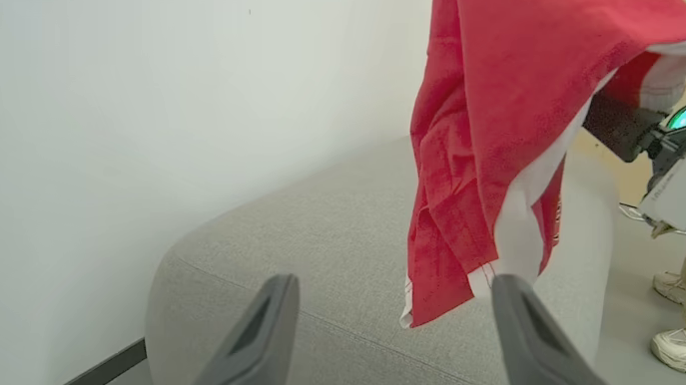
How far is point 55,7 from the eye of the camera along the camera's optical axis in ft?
2.201

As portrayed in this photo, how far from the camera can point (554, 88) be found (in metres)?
0.182

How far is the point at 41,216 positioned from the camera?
0.717 meters

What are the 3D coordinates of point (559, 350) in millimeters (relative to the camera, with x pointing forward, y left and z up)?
(75, -36, -26)

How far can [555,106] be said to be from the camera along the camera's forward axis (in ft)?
0.596

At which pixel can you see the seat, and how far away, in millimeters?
(325,272), 587 millimeters

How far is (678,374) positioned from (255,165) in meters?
1.041

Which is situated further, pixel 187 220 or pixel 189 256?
pixel 187 220

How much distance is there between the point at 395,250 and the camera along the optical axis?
632 millimetres

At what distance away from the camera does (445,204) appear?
0.263 metres

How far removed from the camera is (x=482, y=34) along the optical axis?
0.674 feet

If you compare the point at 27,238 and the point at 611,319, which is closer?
the point at 27,238

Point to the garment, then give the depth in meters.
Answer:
[515,94], 0.195 meters

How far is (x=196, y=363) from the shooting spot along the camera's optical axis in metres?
0.626

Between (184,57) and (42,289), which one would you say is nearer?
(42,289)

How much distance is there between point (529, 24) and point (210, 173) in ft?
2.694

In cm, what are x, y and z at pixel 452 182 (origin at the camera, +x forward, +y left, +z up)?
(25.8, -5.9, 0.5)

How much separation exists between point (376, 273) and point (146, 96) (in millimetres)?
471

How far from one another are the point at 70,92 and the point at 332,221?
389 millimetres
